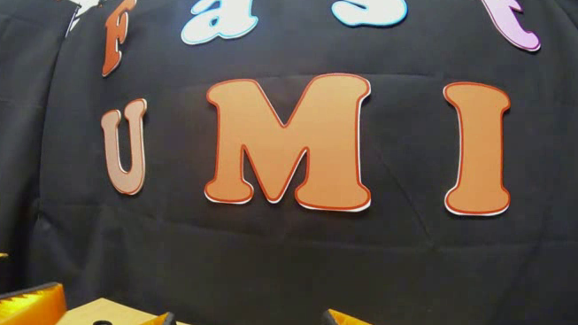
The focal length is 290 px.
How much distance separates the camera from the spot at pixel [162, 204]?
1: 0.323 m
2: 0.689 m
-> 2
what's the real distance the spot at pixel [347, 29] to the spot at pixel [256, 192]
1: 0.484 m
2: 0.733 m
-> 1
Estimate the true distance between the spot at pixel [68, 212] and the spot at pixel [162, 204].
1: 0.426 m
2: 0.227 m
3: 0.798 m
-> 1
